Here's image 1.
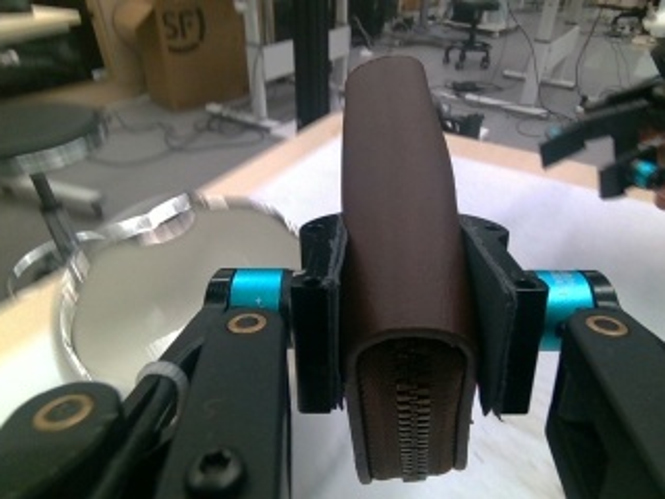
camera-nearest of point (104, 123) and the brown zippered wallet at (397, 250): The brown zippered wallet at (397, 250).
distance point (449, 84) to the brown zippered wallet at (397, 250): 3.39 meters.
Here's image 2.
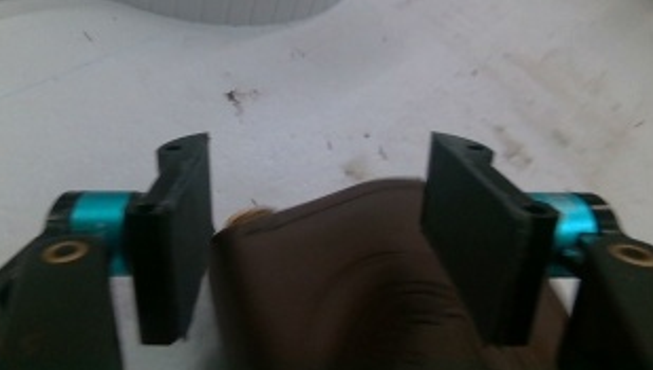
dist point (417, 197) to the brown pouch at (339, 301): 0.05 meters.
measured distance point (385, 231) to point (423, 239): 0.01 meters.
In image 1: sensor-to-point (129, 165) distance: 1.96 meters.
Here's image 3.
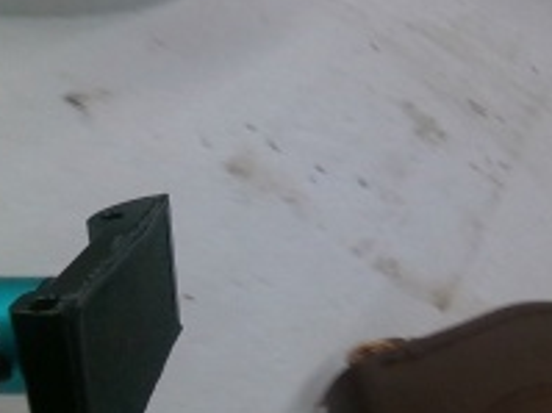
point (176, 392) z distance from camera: 0.13 meters.
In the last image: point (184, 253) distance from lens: 0.16 meters.
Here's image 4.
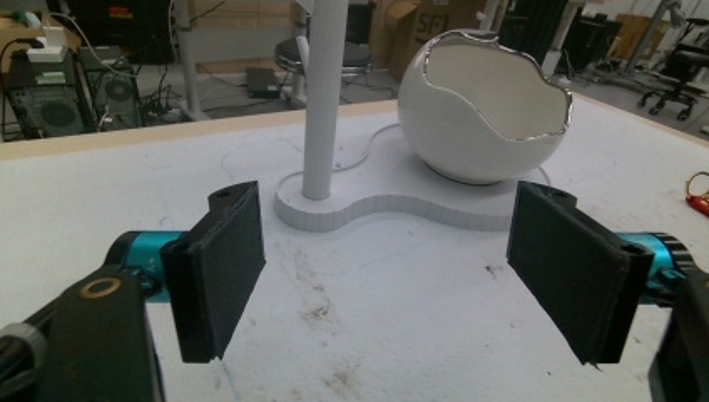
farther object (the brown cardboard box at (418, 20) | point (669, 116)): Point (669, 116).
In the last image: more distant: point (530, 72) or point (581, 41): Point (581, 41).
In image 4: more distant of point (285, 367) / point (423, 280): Point (423, 280).
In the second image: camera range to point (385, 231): 0.13 meters.
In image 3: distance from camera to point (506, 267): 0.18 meters.
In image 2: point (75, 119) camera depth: 0.14 meters.
